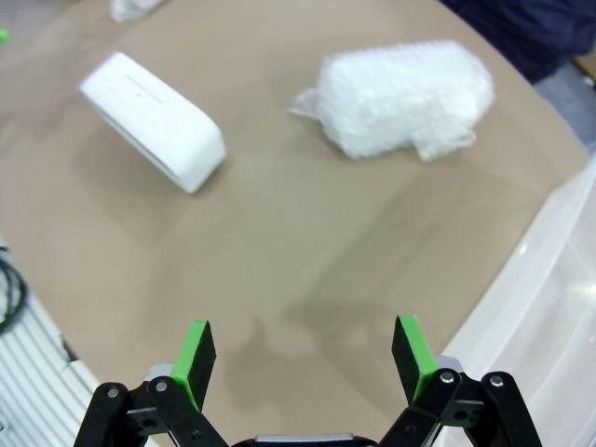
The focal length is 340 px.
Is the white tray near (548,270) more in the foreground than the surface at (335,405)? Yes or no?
Yes.
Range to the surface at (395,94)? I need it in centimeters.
Around 23.1 cm.
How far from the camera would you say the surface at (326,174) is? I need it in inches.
It's 11.9 in away.
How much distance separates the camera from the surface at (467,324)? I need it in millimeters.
It's roughly 281 mm from the lens.
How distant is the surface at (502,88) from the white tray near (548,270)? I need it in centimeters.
Close to 25.6 cm.
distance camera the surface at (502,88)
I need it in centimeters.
33.6 cm, roughly.
